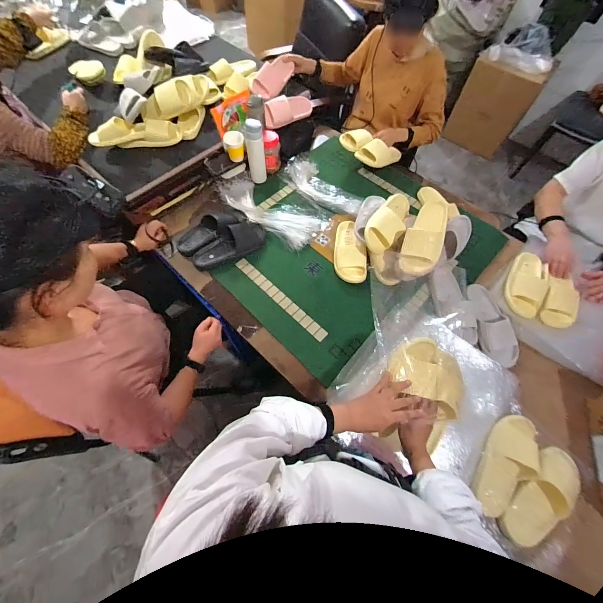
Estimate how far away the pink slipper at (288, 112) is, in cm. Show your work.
Edge pixels: (264, 118), (311, 101)
True span parallel to the image plane ≈ 20.9 cm
Span in pixels = √((311 - 264)² + (118 - 101)²) = 50 px
Focal length ≈ 280 px
Distance from the camera = focal length × true span / span in pixels = 280 × 20.9 / 50 = 117.0 cm
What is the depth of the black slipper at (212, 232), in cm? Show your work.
Edge pixels: (178, 251), (236, 210)
True span parallel to the image plane ≈ 25.5 cm
Span in pixels = √((236 - 178)² + (251 - 210)²) = 71 px
Distance from the camera = focal length × true span / span in pixels = 280 × 25.5 / 71 = 100.6 cm
